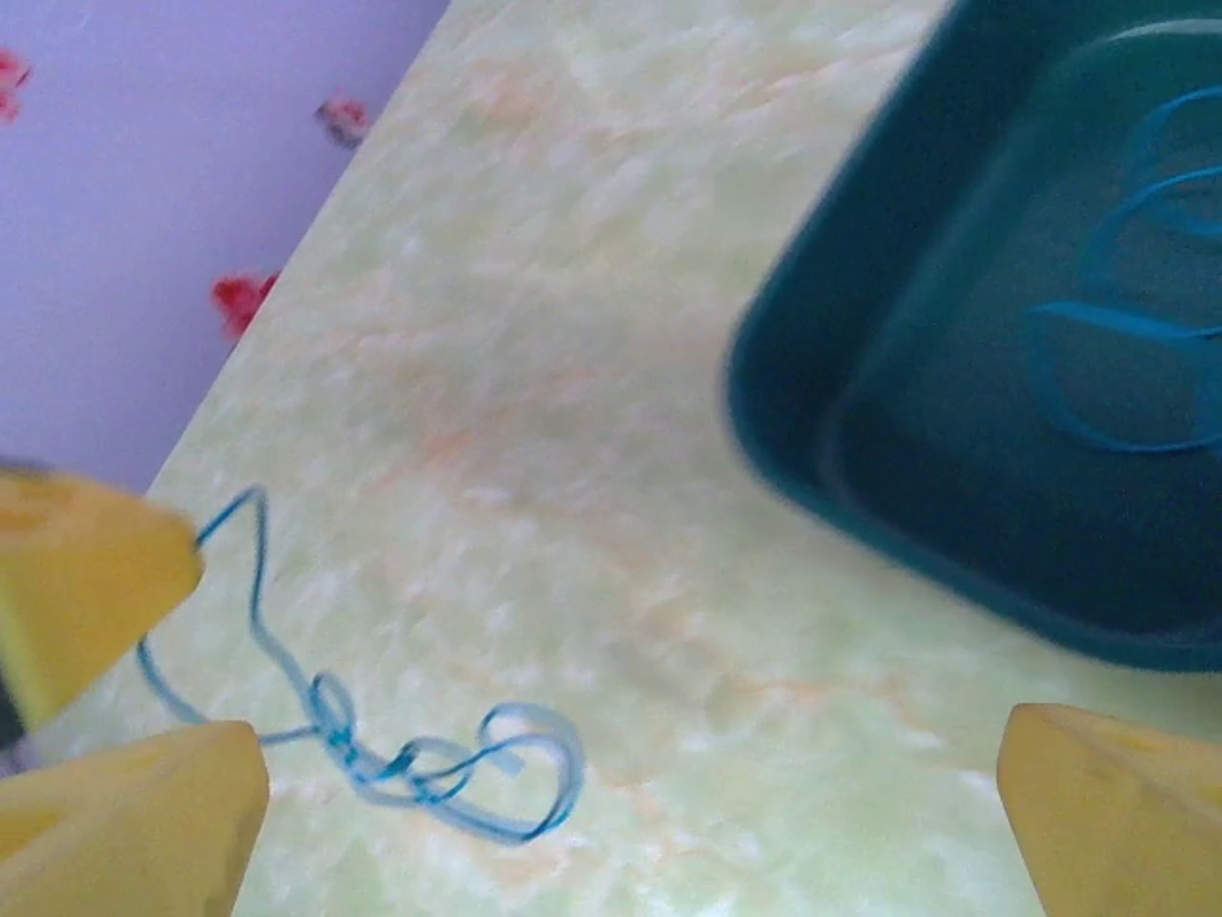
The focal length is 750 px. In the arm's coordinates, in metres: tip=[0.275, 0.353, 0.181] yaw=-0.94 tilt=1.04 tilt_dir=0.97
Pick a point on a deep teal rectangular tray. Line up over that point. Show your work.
Deep teal rectangular tray: at (884, 409)
Where the gripper would land: (905, 819)
Error right in the image: about 0.020 m (measured parallel to the ground, though from here the point appears left of the landing spot)
Error up in the image: about 0.130 m
Image right, in the arm's axes = (cos(yaw), sin(yaw)) = (cos(-0.94), sin(-0.94)) = (0.590, -0.808)
Image up, in the arm's axes = (-sin(yaw), cos(yaw)) = (0.808, 0.590)
Move = error right * image right + error up * image up = 0.020 * (0.590, -0.808) + 0.130 * (0.808, 0.590) = (0.117, 0.061) m
Target = tip + move = (0.275, 0.353) + (0.117, 0.061) = (0.392, 0.414) m
Length of the move = sqrt(0.117^2 + 0.061^2) = 0.132 m
Lined up before moving (within 0.02 m)? 0.132 >= 0.02, so no
